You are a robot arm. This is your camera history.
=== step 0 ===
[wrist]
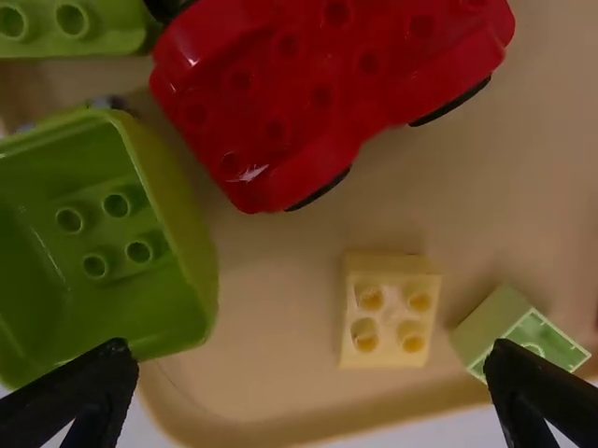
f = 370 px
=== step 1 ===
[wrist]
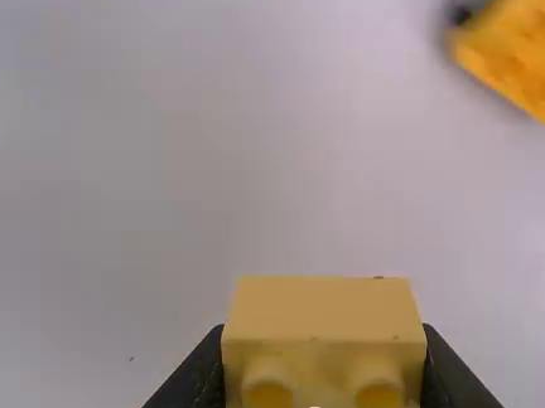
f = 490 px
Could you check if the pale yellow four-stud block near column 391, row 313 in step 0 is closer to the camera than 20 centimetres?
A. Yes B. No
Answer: A.
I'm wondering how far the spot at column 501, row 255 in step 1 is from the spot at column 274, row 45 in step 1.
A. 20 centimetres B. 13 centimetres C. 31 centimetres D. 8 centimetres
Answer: B.
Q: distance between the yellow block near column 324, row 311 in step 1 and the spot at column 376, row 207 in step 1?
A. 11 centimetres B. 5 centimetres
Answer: A.
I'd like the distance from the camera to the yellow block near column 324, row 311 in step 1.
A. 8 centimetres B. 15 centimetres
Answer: A.
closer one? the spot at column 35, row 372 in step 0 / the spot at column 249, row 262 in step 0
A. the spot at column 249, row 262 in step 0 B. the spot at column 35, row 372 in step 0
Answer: B.
